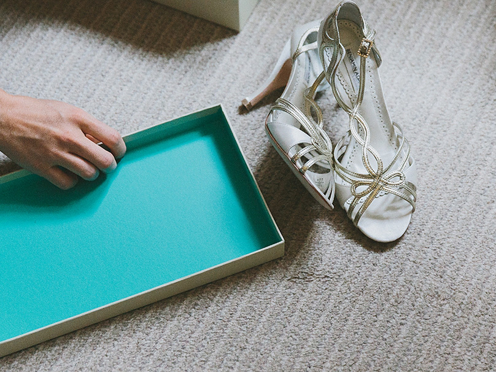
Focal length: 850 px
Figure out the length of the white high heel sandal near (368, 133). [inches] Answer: Roughly 9.2 inches
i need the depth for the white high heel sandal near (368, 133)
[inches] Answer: Roughly 31.6 inches
